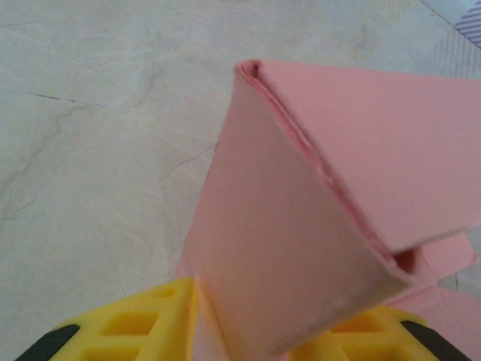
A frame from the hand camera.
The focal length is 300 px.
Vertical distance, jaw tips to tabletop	3.7 centimetres
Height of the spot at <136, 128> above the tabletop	0.0 centimetres
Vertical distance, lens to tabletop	12.8 centimetres
